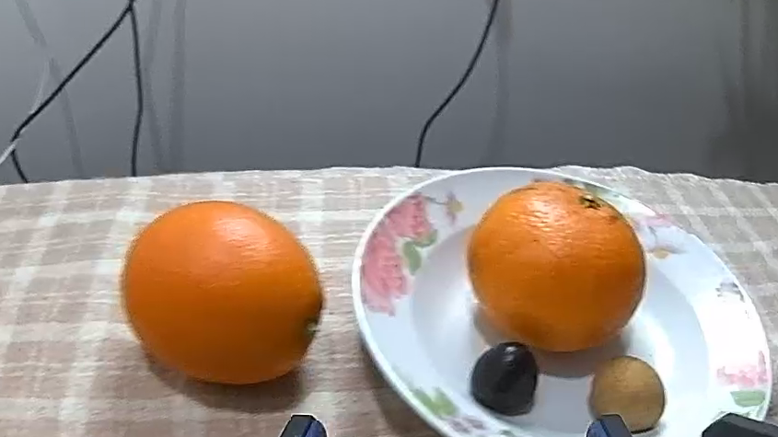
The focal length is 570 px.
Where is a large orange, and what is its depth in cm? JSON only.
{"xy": [557, 265], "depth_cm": 20.0}
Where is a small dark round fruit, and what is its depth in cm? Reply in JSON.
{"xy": [505, 373], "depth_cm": 19.8}
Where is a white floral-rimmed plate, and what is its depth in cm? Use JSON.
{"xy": [695, 323], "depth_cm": 24.6}
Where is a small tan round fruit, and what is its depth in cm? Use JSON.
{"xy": [623, 385], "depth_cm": 19.9}
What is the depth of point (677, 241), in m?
0.272
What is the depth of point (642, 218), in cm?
28.1
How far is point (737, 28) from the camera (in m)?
0.480
